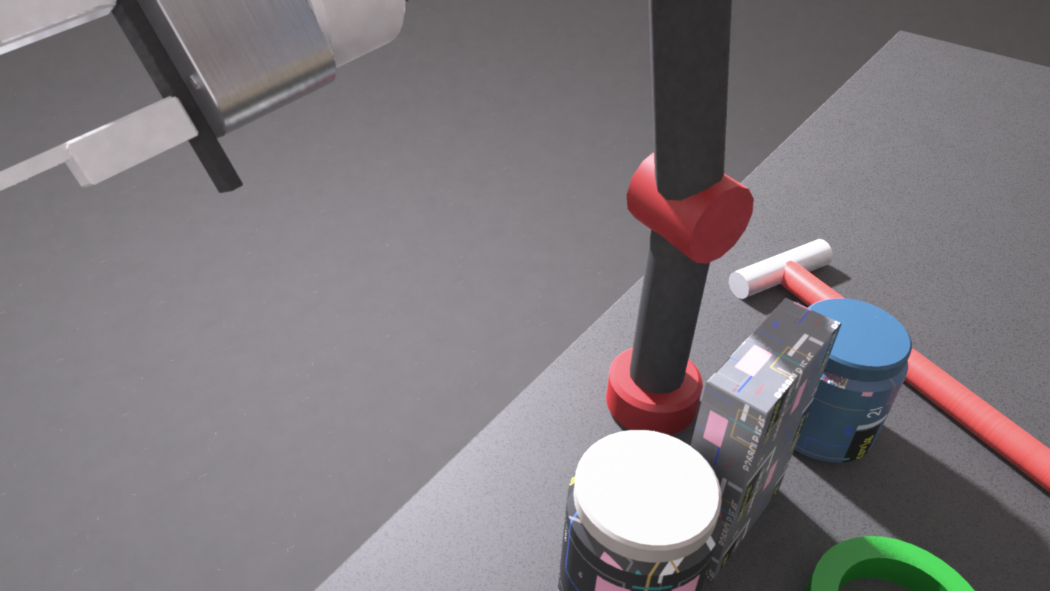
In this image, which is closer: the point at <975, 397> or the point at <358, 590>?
point at <358, 590>

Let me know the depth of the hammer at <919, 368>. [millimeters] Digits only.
652

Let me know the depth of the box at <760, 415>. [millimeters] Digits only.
423

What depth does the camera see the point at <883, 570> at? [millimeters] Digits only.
523

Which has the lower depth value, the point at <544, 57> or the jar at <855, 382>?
jar at <855, 382>

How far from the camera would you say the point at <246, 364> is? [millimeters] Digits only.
1751

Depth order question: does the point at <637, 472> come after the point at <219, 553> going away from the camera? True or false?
False.

